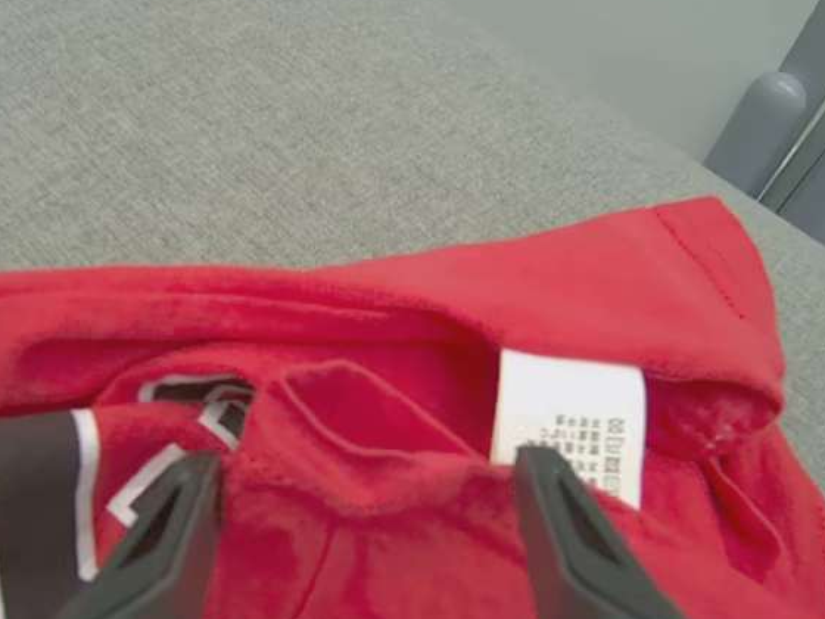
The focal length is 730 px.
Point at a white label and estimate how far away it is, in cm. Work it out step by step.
Location: (572, 420)
Edge pixels: (495, 418), (644, 438)
Apparent size = sqrt((644 - 495)**2 + (438 - 418)**2) = 150 px
Real size ~ 2.6 cm
Distance from the camera = focal length * real size / apparent size = 730 * 2.6 / 150 = 12.7 cm
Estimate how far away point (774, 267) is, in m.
0.218
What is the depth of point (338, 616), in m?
0.114
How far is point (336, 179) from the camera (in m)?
0.210
